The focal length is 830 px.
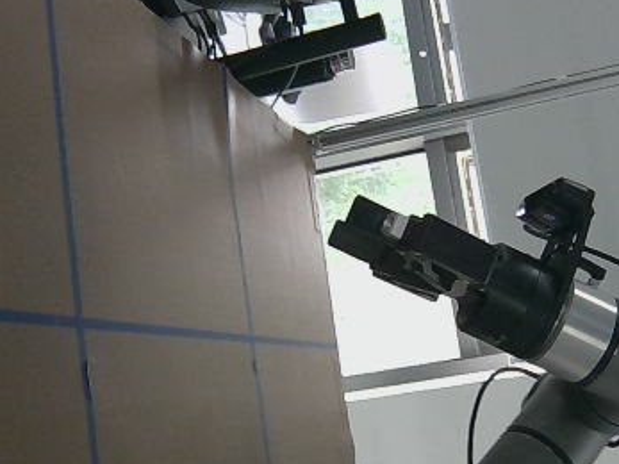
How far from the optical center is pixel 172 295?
97.6cm

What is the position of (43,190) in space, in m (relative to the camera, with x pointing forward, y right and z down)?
(0.787, -0.239, -0.037)

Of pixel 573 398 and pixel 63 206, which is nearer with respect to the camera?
pixel 573 398

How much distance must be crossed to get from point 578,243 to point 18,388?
1.518 feet

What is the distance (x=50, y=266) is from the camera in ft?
2.539

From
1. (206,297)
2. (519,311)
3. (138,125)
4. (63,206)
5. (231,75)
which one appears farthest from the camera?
(231,75)

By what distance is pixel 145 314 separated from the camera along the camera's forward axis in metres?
0.911

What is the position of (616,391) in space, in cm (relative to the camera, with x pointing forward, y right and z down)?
(60.3, 23.3, 12.1)

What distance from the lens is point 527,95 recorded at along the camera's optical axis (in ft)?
5.006

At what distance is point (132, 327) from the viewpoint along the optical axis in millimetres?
883

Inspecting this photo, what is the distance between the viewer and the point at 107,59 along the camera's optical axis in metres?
0.949

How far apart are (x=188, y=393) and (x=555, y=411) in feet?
1.488

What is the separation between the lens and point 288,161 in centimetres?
146.0

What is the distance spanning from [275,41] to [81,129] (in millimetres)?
520

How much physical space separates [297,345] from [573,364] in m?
0.761

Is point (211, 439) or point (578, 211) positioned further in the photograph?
point (211, 439)

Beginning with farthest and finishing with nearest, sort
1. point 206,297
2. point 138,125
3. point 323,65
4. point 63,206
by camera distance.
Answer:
point 323,65, point 206,297, point 138,125, point 63,206

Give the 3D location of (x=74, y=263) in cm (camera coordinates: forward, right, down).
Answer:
(80.8, -22.0, 3.1)

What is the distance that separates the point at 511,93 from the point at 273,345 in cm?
66.9

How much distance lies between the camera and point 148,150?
0.996m

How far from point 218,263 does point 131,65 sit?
273mm

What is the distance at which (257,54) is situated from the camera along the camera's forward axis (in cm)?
133.5

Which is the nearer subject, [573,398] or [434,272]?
[434,272]
